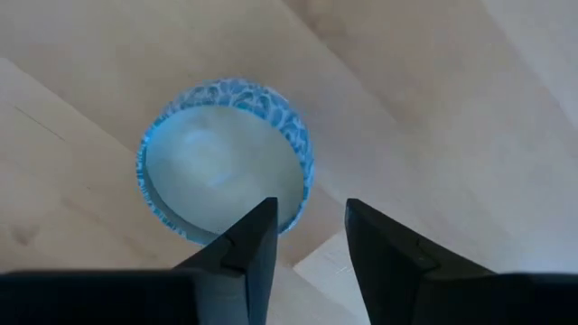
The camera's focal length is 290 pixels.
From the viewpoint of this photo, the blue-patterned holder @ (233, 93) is 3.6 in away.
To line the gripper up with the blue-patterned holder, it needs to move 1.1 in left.
